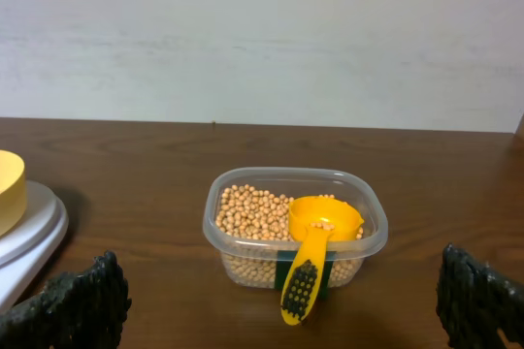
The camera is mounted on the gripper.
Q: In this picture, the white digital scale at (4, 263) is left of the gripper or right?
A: Left
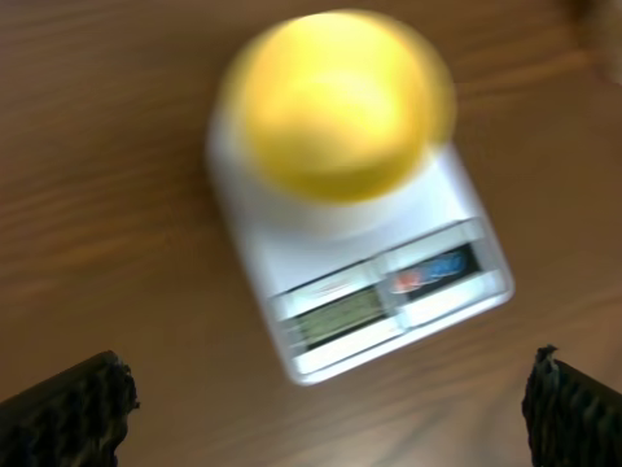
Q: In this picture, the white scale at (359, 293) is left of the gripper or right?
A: Right
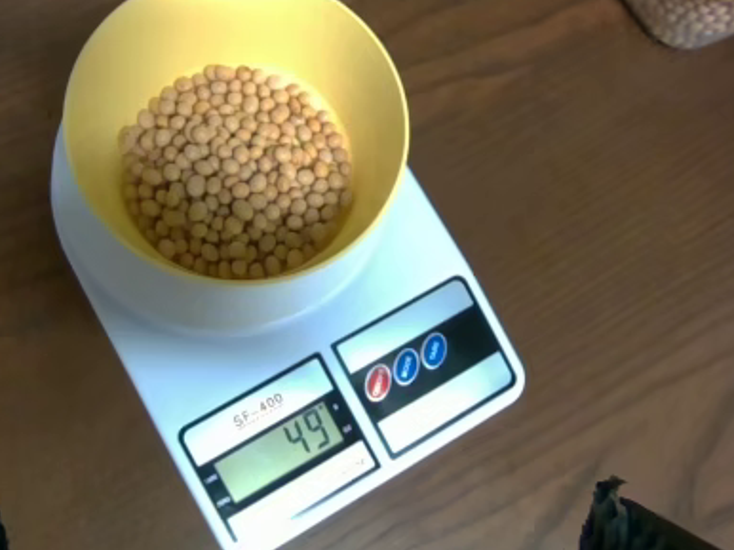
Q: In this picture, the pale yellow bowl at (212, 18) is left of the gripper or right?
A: Left
